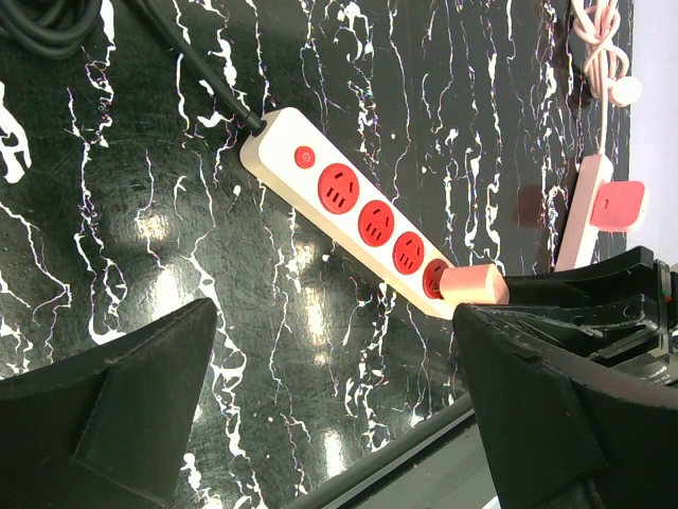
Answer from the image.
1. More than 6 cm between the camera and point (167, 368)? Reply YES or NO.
YES
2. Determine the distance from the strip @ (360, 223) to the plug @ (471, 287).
10.4 cm
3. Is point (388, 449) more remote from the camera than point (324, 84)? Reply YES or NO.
YES
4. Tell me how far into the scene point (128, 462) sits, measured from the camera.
8.7 cm
